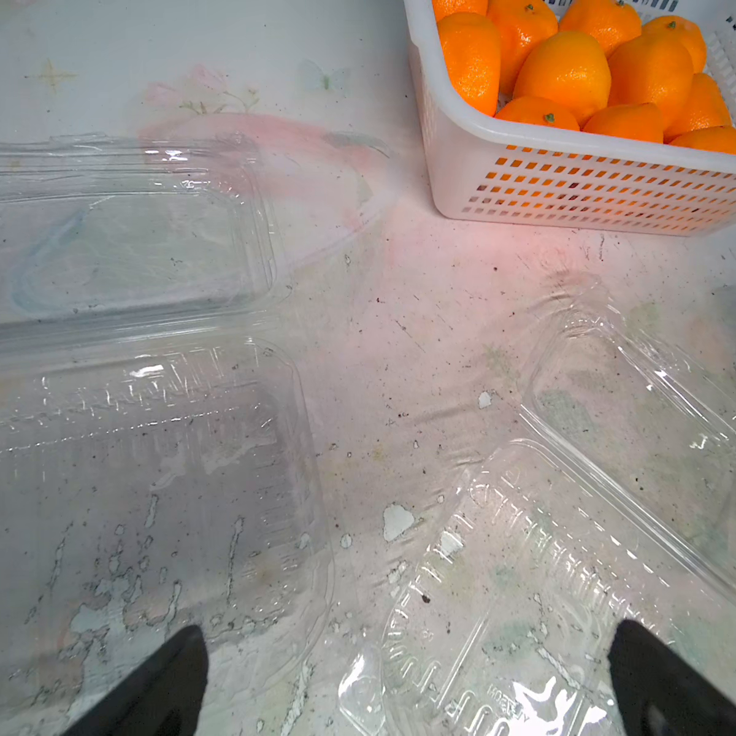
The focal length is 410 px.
Query: How far does the TCP still need to travel forward to reach the level of the white basket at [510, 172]? Tell me briefly.
Result: I'd say 23.4 cm.
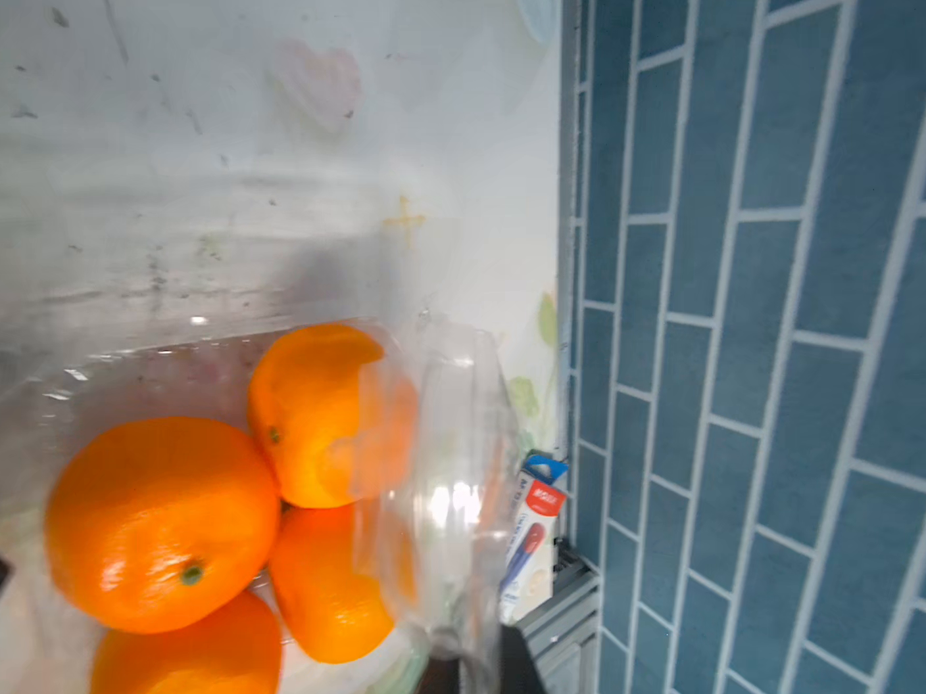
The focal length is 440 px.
Query: How far does the TCP still need to travel forward to reach the level of the orange at [162, 509]? Tell me briefly.
Result: I'd say 5.5 cm.
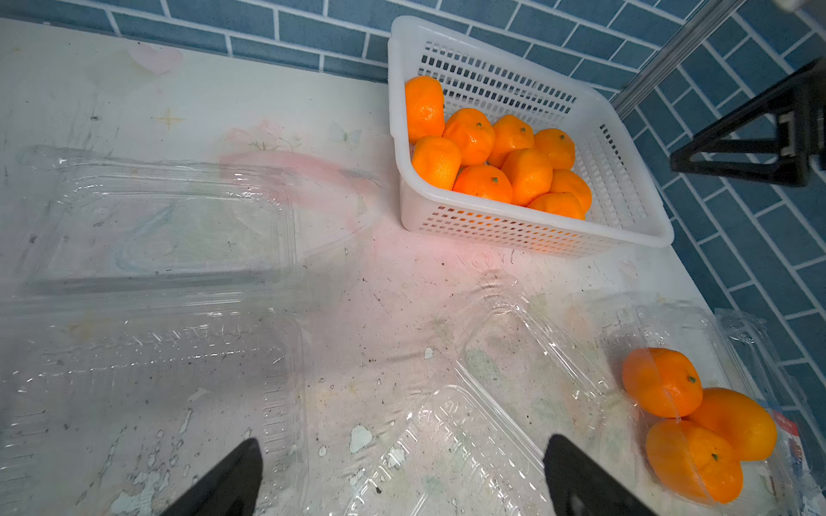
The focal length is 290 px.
Query: How far does the TCP still need to travel forward to reach the level of the orange at [661, 379]? Tell me briefly.
Result: I'd say 17.2 cm.
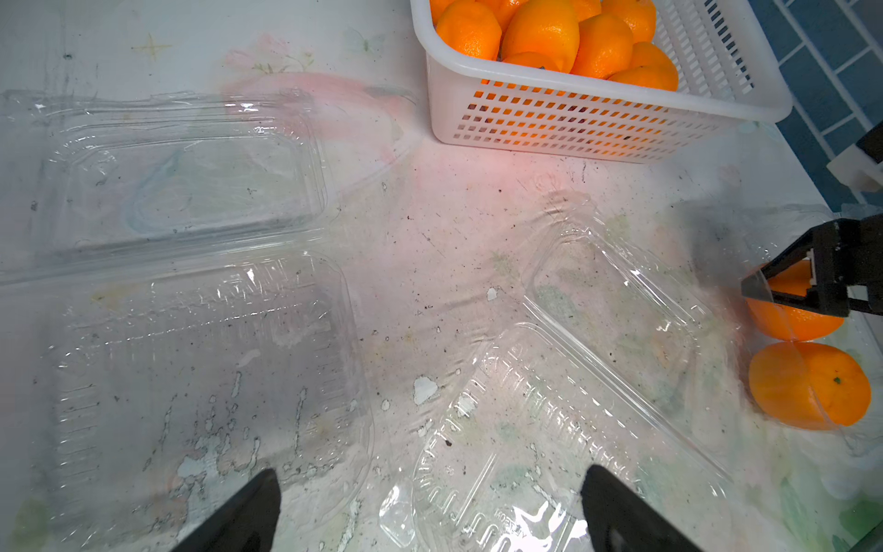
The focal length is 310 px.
Query: How far does the TCP still need to travel forward to reach the level of the white basket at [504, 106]? Tell me briefly.
Result: I'd say 23.6 cm.
